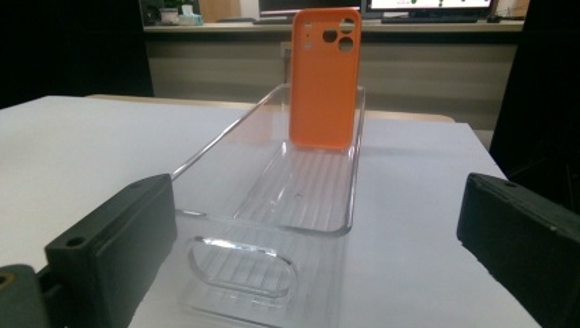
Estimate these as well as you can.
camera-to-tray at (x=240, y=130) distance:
0.24 m
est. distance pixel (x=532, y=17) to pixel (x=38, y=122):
1.32 m
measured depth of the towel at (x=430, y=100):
not visible
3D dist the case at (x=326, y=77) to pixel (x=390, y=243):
0.20 m
